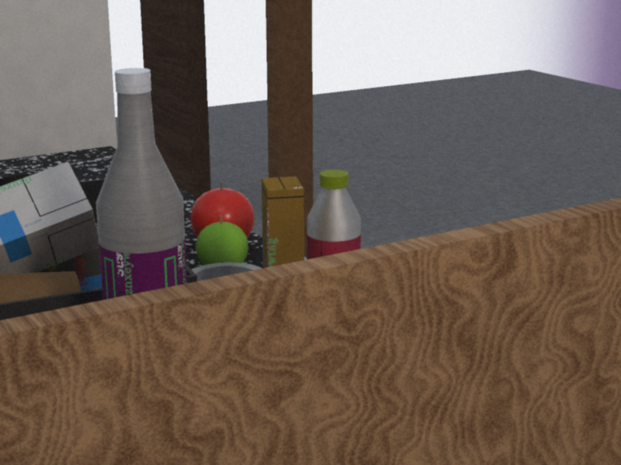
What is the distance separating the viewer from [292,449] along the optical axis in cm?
69.5

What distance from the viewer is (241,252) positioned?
128.1 centimetres

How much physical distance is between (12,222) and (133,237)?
23.9cm

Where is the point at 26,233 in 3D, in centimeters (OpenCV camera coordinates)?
(-28.9, 0.1, 108.7)

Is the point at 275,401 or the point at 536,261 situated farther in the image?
the point at 536,261

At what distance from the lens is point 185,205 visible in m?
1.561

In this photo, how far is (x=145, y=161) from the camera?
91.2 cm

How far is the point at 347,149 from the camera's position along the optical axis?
517.1 cm

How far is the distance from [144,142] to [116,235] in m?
0.084

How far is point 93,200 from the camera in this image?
1.423m

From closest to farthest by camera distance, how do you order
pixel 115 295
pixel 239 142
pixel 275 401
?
pixel 275 401
pixel 115 295
pixel 239 142

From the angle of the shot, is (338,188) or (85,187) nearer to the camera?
(338,188)

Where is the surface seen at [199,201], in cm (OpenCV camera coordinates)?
(-14.0, -3.9, 135.7)

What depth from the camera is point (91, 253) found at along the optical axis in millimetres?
1222

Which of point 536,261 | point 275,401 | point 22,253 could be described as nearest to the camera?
point 275,401

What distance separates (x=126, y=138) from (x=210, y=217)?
43.5 centimetres

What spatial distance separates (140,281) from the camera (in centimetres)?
92.6

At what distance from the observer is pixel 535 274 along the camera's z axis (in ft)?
2.499

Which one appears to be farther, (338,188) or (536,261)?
(338,188)

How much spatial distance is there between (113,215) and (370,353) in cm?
30.7

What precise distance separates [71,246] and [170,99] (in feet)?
9.865

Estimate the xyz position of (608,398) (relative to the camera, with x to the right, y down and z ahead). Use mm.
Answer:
(235, 131, 840)

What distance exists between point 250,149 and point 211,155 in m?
0.206
